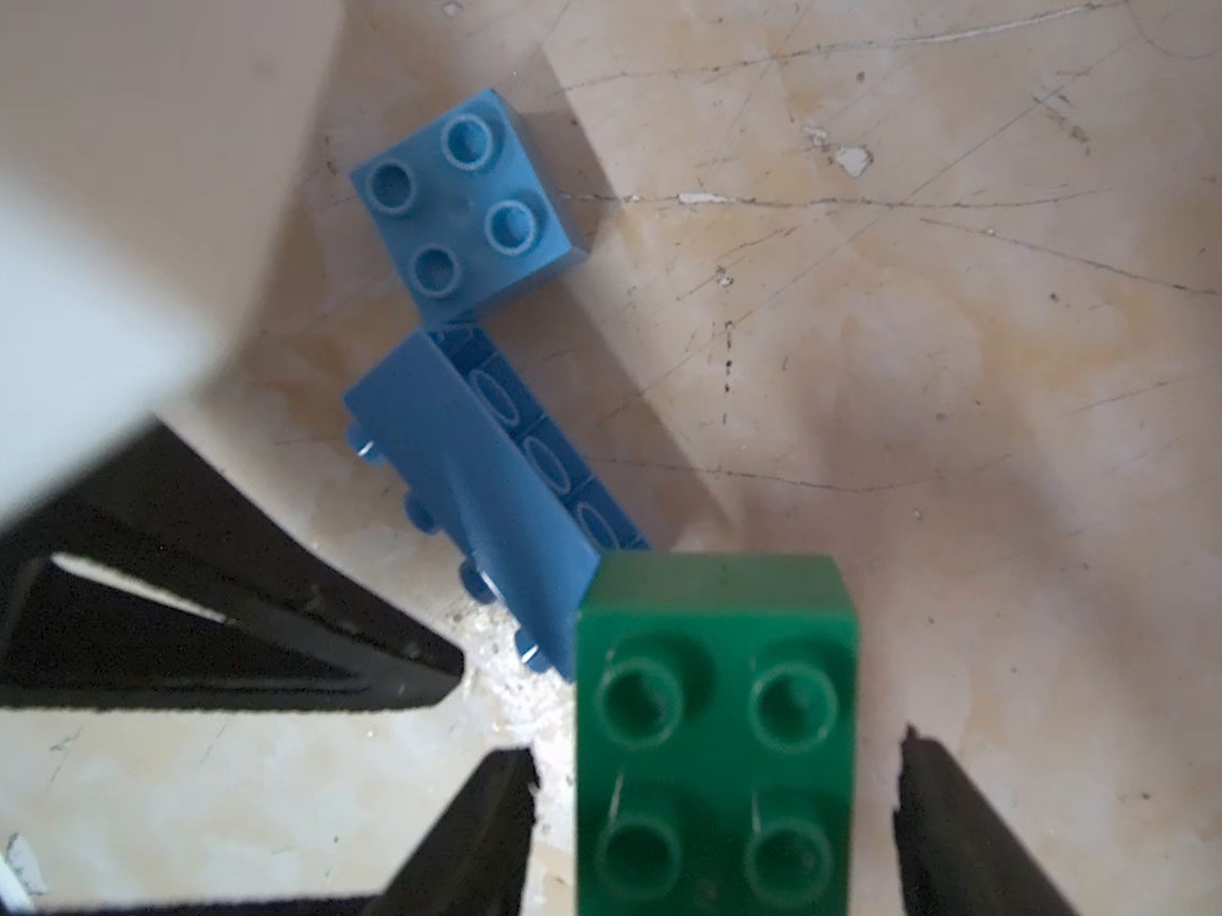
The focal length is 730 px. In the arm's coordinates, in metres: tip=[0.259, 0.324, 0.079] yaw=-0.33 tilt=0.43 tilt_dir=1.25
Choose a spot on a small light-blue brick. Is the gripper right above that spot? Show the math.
Small light-blue brick: at (456, 197)
Spot straight below the gripper: (709, 808)
Error right in the picture ≈ -0.049 m
Error up in the picture ≈ 0.082 m
Picture right, in the arm's axes = (cos(yaw), sin(yaw)) = (cos(-0.33), sin(-0.33)) = (0.946, -0.324)
Picture up, in the arm's axes = (-sin(yaw), cos(yaw)) = (0.324, 0.946)
Move = error right × picture right + error up × picture up = -0.049 × (0.946, -0.324) + 0.082 × (0.324, 0.946) = (-0.020, 0.093) m
New position = tip + move = (0.259, 0.324) + (-0.020, 0.093) = (0.239, 0.417) m
Length of the move = √((-0.020)² + 0.093²) = 0.095 m
Lined up (within 0.02 m)? 0.095 ≥ 0.02, so no
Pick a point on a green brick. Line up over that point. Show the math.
Green brick: at (716, 642)
Spot straight below the gripper: (709, 808)
Error right in the picture ≈ 0.000 m
Error up in the picture ≈ 0.024 m
Picture right, in the arm's axes = (cos(yaw), sin(yaw)) = (cos(-0.33), sin(-0.33)) = (0.946, -0.324)
Picture up, in the arm's axes = (-sin(yaw), cos(yaw)) = (0.324, 0.946)
Move = error right × picture right + error up × picture up = 0.000 × (0.946, -0.324) + 0.024 × (0.324, 0.946) = (0.008, 0.023) m
New position = tip + move = (0.259, 0.324) + (0.008, 0.023) = (0.267, 0.347) m
Length of the move = √(0.008² + 0.023²) = 0.024 m
Lined up before moving (within 0.02 m)? 0.024 ≥ 0.02, so no
